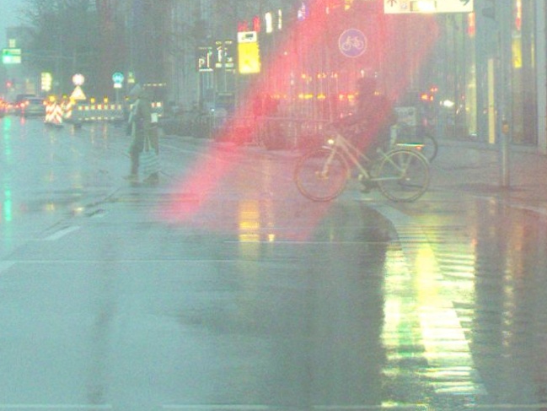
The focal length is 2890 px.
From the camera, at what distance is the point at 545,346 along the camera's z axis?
57.0 m

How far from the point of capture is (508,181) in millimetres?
56990

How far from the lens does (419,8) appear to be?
56888 millimetres

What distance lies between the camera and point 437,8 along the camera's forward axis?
5674 cm

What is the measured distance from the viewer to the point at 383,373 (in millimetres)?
56991
